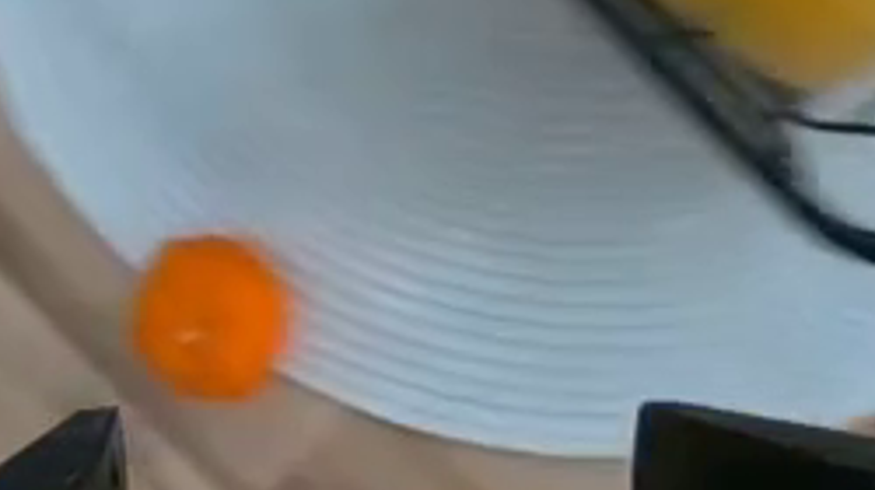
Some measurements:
What gripper opening do I need for the small orange @ column 215, row 292? 3.9 centimetres
